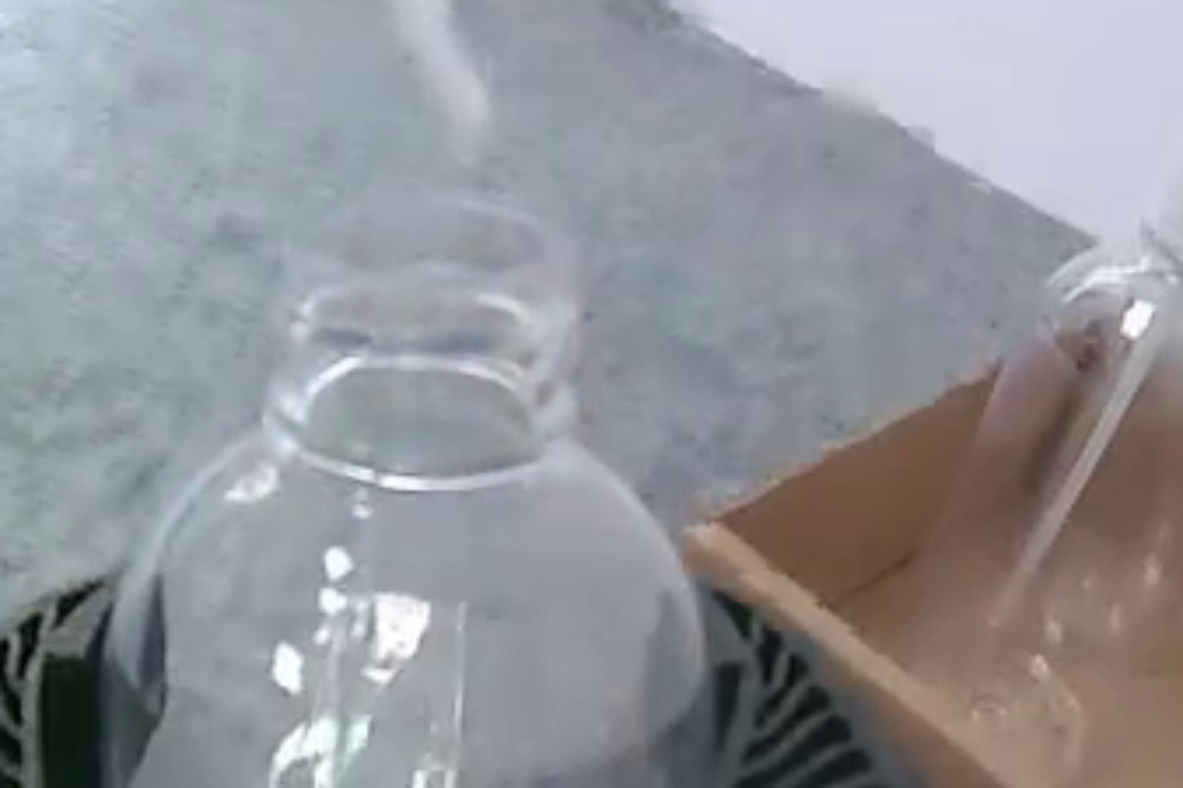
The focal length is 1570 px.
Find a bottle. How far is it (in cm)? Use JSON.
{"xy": [411, 747], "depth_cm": 10.7}
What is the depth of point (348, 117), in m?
0.492
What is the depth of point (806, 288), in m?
0.454
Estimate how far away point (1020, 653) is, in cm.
31.9
